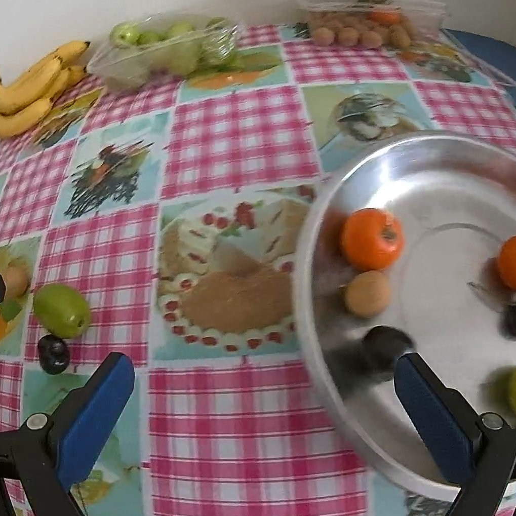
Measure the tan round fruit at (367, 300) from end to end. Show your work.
Real size ≈ 2.4 cm
Opposite edges: (363, 272), (370, 317)
Size in pixels = √((370 - 363)² + (317 - 272)²) = 46 px
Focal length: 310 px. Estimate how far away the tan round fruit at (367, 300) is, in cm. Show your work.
Depth = focal length · real size / size in pixels = 310 · 2.4 / 46 = 16.2 cm
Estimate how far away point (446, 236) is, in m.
0.18
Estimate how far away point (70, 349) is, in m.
0.19
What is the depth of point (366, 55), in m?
0.29
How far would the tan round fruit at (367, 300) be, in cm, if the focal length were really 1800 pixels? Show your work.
Depth = focal length · real size / size in pixels = 1800 · 2.4 / 46 = 93.9 cm
